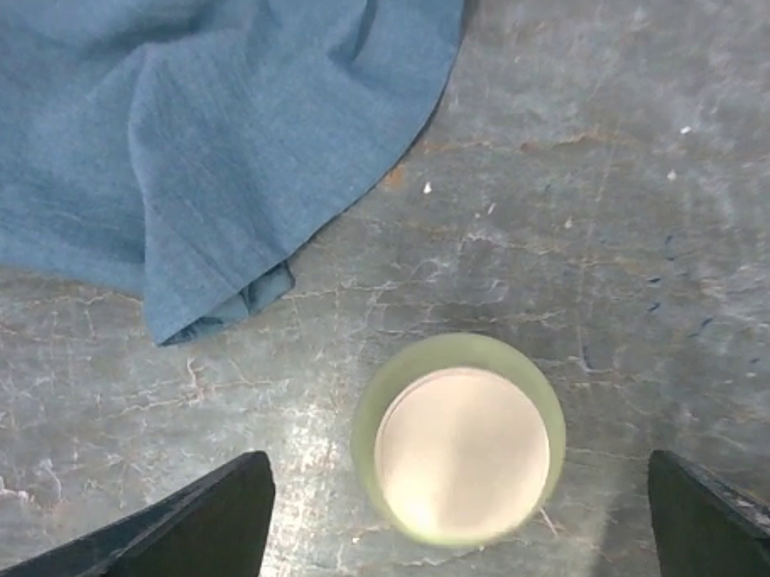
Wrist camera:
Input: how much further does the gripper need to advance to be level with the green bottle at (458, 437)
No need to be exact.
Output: It's 4 cm.
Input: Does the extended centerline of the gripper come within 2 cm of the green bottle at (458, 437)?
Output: no
